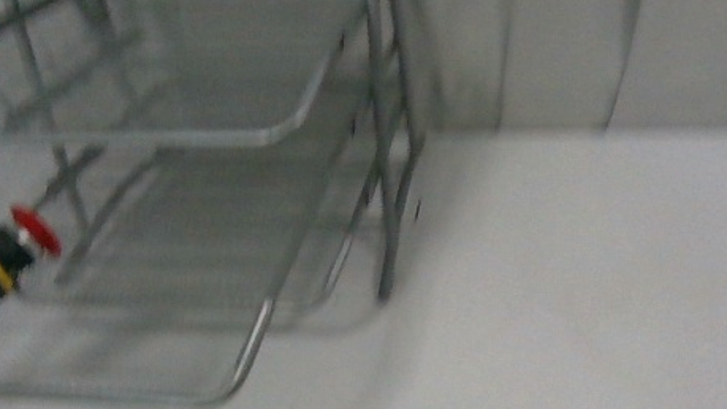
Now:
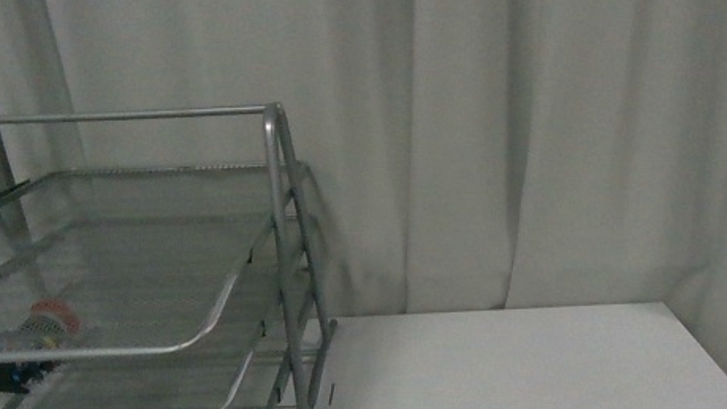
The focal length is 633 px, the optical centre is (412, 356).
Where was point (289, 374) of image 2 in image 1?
[377, 180]
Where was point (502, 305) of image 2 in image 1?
[606, 123]
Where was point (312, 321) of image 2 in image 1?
[401, 133]
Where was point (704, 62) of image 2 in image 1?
out of view
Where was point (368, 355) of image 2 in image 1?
[457, 172]
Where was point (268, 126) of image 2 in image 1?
out of view
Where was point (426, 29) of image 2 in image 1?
out of view
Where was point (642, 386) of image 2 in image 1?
out of view
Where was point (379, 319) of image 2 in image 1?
[470, 134]
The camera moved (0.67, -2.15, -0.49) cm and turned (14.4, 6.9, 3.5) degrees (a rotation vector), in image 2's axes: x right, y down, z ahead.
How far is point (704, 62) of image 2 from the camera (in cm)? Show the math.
Match in image 1: out of view, so can't triangulate
Depth by eye ≈ 59.7 cm
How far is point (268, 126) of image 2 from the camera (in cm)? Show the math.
Match in image 1: out of view, so can't triangulate
Depth by eye ≈ 47.6 cm
